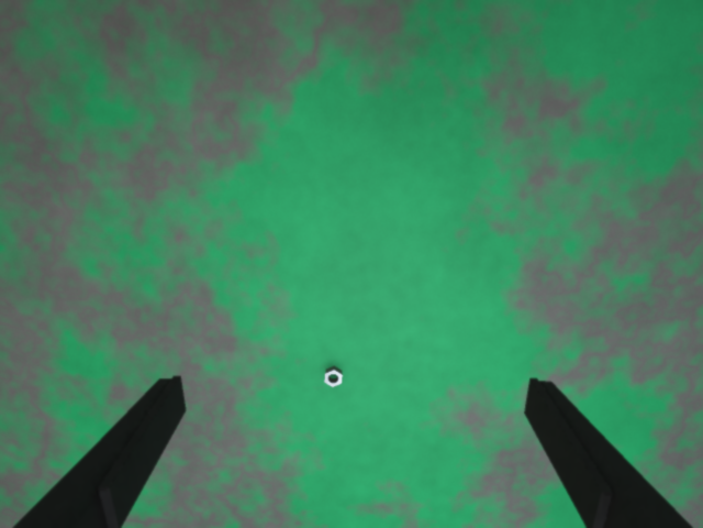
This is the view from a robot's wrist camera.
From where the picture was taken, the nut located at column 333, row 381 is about 257 mm away.
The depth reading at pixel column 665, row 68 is 208 mm.
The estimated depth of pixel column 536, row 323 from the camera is 249 mm.
